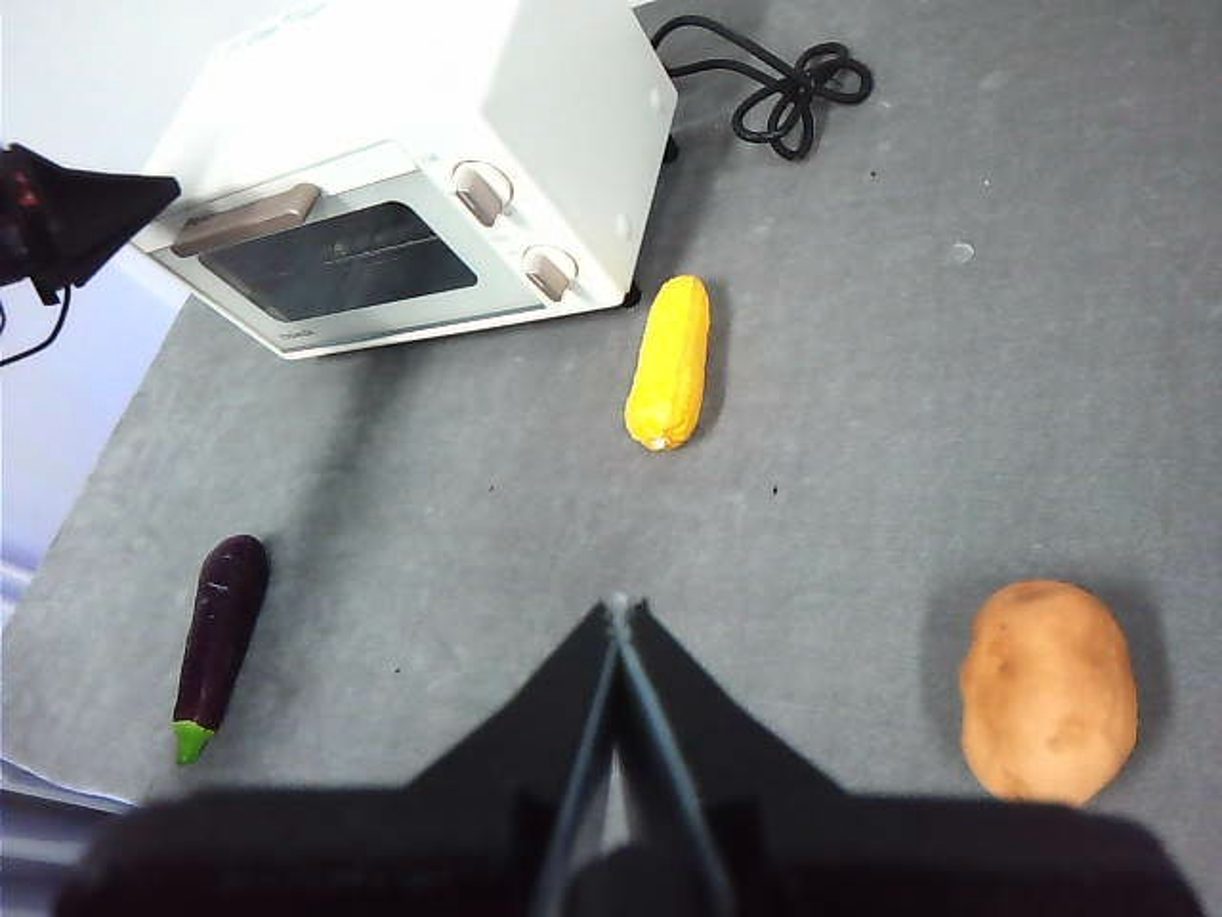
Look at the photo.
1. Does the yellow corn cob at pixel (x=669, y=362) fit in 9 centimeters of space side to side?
Yes
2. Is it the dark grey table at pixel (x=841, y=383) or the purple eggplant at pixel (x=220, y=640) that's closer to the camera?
The dark grey table
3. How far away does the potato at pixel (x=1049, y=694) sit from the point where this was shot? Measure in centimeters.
32.5 centimeters
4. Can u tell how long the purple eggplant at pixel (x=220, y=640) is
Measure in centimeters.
16.2 centimeters
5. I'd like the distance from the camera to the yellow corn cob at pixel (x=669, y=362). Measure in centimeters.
53.2 centimeters
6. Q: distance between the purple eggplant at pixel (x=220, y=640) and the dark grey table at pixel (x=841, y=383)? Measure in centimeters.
47.4 centimeters
